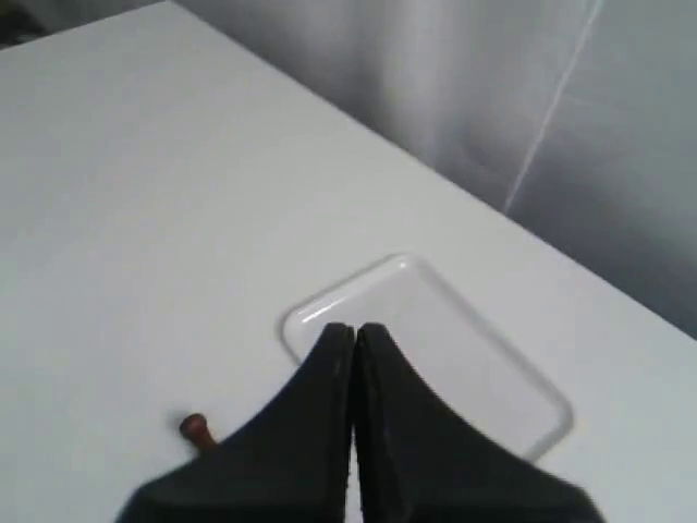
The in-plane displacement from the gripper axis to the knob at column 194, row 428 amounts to 13.1 centimeters to the left and 24.4 centimeters down.
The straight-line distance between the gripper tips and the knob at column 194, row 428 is 39.6 centimeters.
